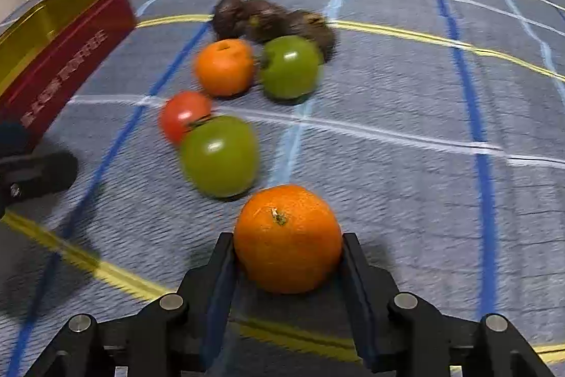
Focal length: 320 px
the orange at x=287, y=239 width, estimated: 3.7 cm
